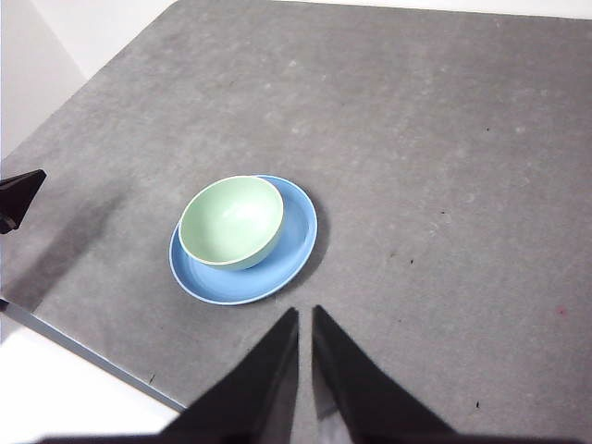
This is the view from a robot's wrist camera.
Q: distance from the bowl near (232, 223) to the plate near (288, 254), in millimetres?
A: 95mm
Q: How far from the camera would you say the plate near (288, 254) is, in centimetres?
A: 53.1cm
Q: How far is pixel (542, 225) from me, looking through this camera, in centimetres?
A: 49.2cm
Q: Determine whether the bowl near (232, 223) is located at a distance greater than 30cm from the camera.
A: yes
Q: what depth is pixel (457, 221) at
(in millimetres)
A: 517mm
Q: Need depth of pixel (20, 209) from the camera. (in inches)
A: 20.0in
